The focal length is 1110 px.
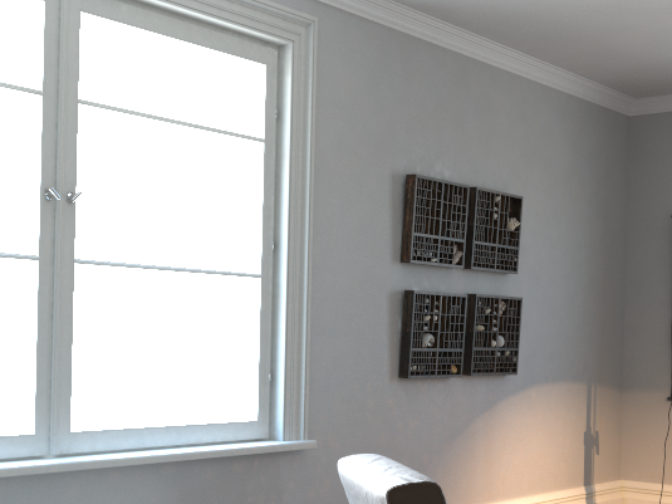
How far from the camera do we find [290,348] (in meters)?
4.64

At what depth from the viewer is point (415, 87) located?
17.8ft

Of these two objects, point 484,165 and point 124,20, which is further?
point 484,165

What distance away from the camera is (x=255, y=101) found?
4812 millimetres

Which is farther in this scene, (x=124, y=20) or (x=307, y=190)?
(x=307, y=190)

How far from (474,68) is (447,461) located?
6.58 ft

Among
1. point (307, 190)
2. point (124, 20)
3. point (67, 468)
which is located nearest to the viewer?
point (67, 468)

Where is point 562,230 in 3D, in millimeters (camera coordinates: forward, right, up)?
(6576, 1295, 117)

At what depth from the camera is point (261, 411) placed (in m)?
4.56

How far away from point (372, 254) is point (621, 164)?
106 inches

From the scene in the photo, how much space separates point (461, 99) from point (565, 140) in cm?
112

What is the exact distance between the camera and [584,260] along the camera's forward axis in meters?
6.79

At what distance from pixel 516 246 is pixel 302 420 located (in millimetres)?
1906

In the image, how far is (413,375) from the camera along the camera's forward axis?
17.3 feet

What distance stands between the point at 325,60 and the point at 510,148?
62.7 inches

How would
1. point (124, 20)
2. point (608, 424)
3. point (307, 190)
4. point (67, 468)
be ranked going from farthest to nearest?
point (608, 424)
point (307, 190)
point (124, 20)
point (67, 468)

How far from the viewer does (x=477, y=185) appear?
5864 millimetres

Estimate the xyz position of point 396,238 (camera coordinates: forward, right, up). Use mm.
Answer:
(5285, 280, 62)

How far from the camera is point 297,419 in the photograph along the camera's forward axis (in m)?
4.65

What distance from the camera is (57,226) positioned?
12.3 ft

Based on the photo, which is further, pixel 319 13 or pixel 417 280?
pixel 417 280

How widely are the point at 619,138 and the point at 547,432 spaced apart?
199cm

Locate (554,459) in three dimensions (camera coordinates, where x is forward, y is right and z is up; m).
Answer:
(6.46, 1.25, -1.19)
